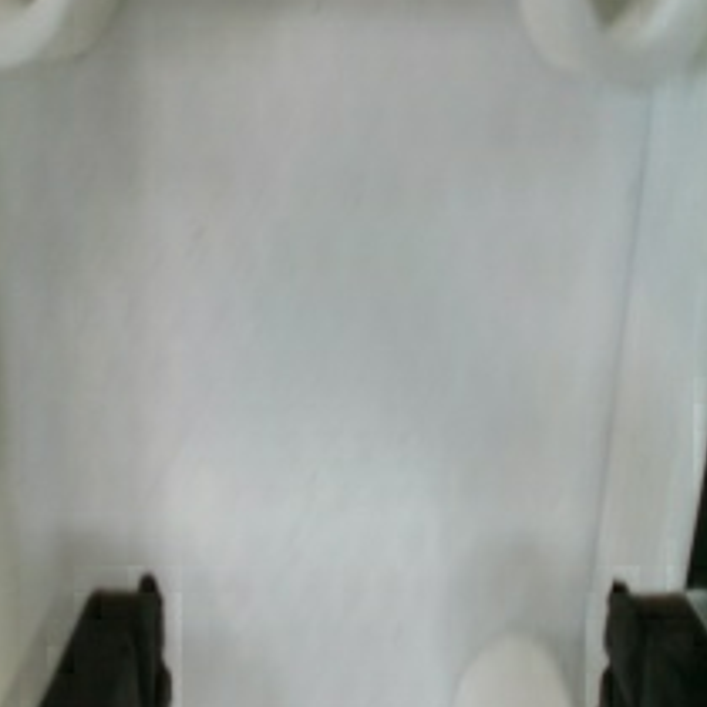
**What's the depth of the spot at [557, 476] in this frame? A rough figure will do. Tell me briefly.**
Approximately 150 millimetres.

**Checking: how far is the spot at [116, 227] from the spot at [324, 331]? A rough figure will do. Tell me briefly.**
roughly 54 millimetres

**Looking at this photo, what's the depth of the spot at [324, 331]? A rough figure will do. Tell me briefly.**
Depth: 139 millimetres.

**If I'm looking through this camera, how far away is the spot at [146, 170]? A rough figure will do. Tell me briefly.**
I'd say 129 millimetres.

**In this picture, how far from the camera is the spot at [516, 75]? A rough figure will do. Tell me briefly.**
Somewhere near 129 millimetres.

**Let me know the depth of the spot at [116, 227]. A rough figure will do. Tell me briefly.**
The depth is 131 millimetres.

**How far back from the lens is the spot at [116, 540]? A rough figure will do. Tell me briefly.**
Estimated at 147 millimetres.

